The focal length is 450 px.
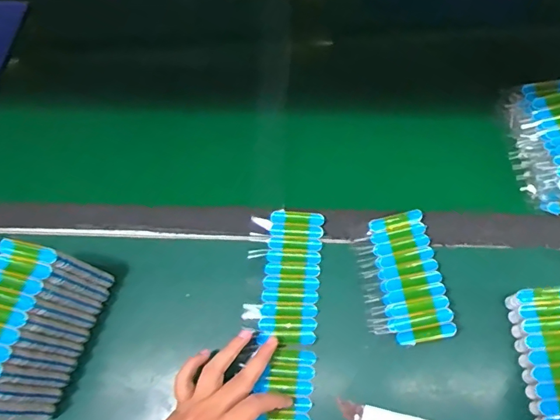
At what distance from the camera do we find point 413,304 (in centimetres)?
47.3

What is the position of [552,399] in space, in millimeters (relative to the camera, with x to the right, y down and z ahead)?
(263, 184, 397)

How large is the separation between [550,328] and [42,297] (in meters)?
0.50

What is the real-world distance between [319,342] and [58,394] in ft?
0.89

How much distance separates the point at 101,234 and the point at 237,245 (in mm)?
164

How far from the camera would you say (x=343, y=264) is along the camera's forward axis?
518 mm

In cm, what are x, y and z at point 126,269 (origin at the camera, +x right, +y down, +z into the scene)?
(-17.3, 6.9, 55.9)

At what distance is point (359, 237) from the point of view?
20.70 inches

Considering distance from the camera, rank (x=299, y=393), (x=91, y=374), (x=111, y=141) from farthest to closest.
1. (x=111, y=141)
2. (x=91, y=374)
3. (x=299, y=393)

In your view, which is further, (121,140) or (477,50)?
(477,50)

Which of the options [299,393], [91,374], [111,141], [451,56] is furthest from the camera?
[451,56]

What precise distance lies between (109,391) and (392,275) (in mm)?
329

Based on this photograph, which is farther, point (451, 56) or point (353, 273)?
point (451, 56)

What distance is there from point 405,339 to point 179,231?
0.29 m

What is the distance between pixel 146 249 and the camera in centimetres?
56.2

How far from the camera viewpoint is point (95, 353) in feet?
1.74

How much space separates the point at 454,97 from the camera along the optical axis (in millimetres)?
960

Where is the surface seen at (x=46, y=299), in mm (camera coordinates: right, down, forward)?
(-217, 86, 472)

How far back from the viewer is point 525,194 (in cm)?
52.1

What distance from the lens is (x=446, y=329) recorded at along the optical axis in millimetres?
450

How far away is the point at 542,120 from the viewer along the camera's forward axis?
524mm

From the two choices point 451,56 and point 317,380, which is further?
point 451,56

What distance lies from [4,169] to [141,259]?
0.984ft
